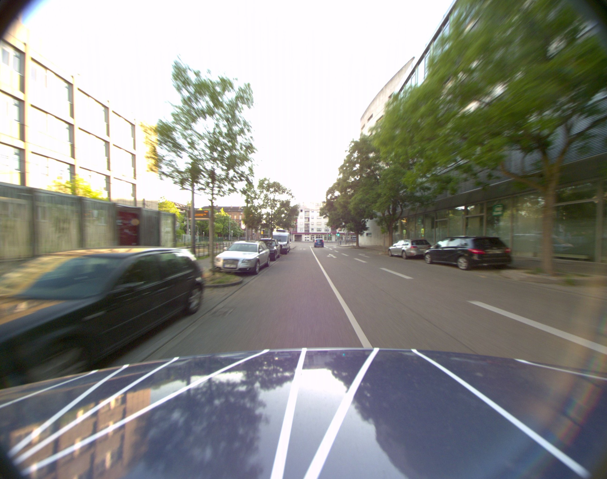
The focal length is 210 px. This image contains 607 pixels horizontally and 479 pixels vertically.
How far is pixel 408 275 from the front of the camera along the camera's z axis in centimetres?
931

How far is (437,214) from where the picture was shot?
19.6 meters

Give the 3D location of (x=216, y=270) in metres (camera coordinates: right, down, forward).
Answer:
(-3.60, 1.18, 8.66)

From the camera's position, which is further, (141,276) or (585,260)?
(585,260)

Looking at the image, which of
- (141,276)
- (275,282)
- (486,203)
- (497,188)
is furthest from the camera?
(486,203)

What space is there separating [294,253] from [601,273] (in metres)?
20.7

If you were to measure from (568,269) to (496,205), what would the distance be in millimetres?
6498

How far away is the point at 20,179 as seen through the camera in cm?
2026

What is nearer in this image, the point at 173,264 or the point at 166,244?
the point at 173,264

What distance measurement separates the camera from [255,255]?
9.79 metres

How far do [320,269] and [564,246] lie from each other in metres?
27.7

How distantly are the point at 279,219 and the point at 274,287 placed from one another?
42.9ft

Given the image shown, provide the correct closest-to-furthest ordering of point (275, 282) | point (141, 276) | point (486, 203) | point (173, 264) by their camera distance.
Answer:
point (141, 276) → point (173, 264) → point (275, 282) → point (486, 203)

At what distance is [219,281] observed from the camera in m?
7.40

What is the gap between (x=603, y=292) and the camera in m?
5.82

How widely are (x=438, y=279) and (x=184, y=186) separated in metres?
9.67

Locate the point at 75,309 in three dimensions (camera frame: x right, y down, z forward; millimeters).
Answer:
(-2498, 739, 2329)

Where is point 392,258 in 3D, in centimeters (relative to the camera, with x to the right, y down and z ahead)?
(718, 135, 1752)

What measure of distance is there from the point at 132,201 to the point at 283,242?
90.2ft

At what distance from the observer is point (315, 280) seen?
28.5 ft

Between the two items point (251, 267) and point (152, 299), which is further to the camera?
point (251, 267)

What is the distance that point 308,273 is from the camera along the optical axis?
1046 cm

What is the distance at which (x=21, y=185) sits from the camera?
20.3 m
